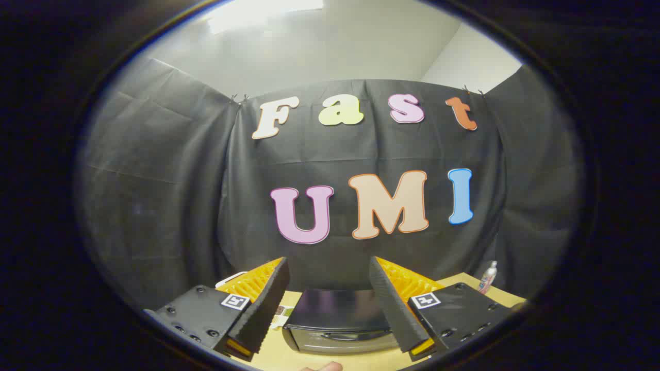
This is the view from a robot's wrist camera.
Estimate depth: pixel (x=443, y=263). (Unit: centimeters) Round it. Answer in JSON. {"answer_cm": 65}
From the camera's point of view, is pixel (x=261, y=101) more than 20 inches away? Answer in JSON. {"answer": true}
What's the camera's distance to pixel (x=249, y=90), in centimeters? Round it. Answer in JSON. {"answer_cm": 110}
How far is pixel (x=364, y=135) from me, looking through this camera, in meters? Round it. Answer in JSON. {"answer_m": 0.77}
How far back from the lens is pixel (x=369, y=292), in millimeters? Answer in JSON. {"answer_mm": 468}
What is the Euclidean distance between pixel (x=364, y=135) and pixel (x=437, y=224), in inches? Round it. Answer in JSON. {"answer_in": 24}
